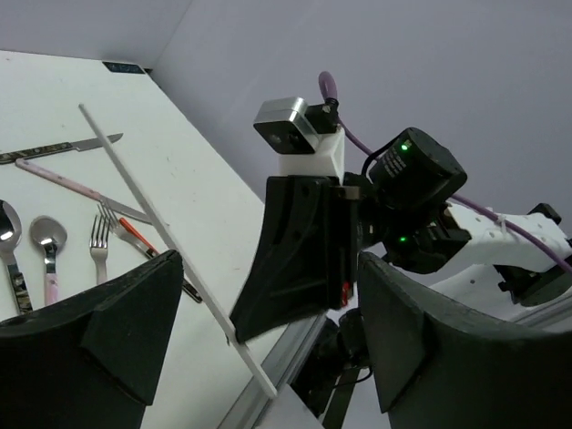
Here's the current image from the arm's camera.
<question>Camera-to-fork @ column 99, row 239 range? Give it in centimeters.</question>
<answer>51.0 cm</answer>
<question>How far would I have to move to get from the pink-handled spoon @ column 48, row 235 to the spot at pixel column 303, row 405 in a straight line? Give it in centimeters.</question>
<answer>44.8 cm</answer>
<question>What depth does the camera see the spot at pixel column 255, row 352 at? Give it in centimeters.</question>
<answer>57.4 cm</answer>
<question>Give the depth of the dark-handled knife @ column 60, row 149 relative to the camera. Give it in centimeters.</question>
<answer>55.7 cm</answer>
<question>which is nearer, the pink-handled spoon @ column 48, row 235 or the spot at pixel column 85, row 129</question>
<answer>The pink-handled spoon @ column 48, row 235</answer>
